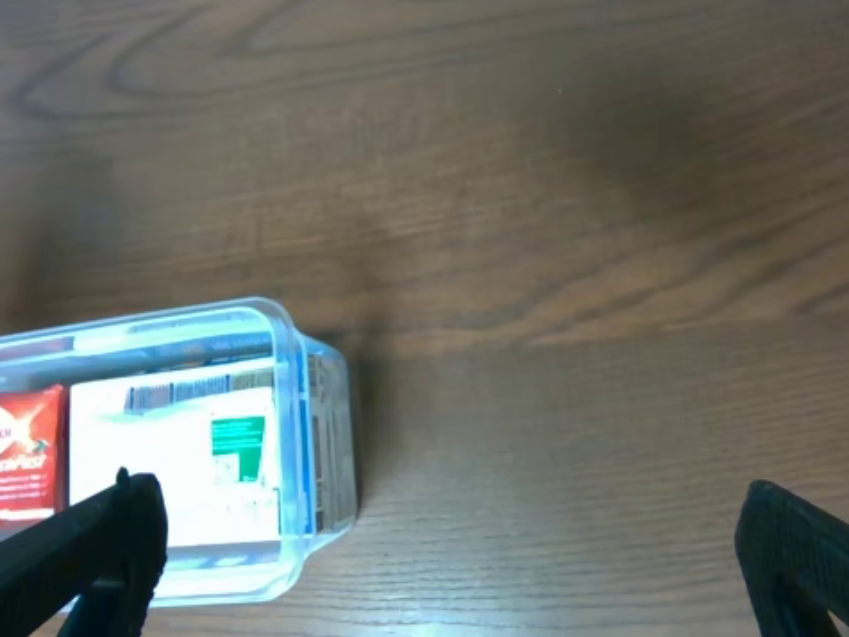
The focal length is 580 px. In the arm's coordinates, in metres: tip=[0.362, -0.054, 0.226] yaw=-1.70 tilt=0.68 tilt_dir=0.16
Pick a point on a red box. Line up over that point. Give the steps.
Red box: at (16, 448)
Where the gripper would land: (549, 466)
Error right in the picture ≈ -0.298 m
Error up in the picture ≈ 0.007 m
Picture right, in the arm's axes = (cos(yaw), sin(yaw)) = (cos(-1.70), sin(-1.70)) = (-0.129, -0.992)
Picture up, in the arm's axes = (-sin(yaw), cos(yaw)) = (0.992, -0.129)
Move = error right · picture right + error up · picture up = -0.298 · (-0.129, -0.992) + 0.007 · (0.992, -0.129) = (0.045, 0.295) m
New position = tip + move = (0.362, -0.054) + (0.045, 0.295) = (0.407, 0.241) m
Distance to move = √(0.045² + 0.295²) = 0.298 m
Lined up before the move (within 0.02 m)? 0.298 ≥ 0.02, so no
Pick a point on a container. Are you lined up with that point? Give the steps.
Container: at (215, 339)
Where the gripper would land: (549, 466)
Error right in the picture ≈ -0.169 m
Error up in the picture ≈ 0.065 m
Picture right, in the arm's axes = (cos(yaw), sin(yaw)) = (cos(-1.70), sin(-1.70)) = (-0.129, -0.992)
Picture up, in the arm's axes = (-sin(yaw), cos(yaw)) = (0.992, -0.129)
Move = error right · picture right + error up · picture up = -0.169 · (-0.129, -0.992) + 0.065 · (0.992, -0.129) = (0.086, 0.159) m
New position = tip + move = (0.362, -0.054) + (0.086, 0.159) = (0.448, 0.105) m
Distance to move = √(0.086² + 0.159²) = 0.181 m
Lined up (within 0.02 m)? 0.181 ≥ 0.02, so no
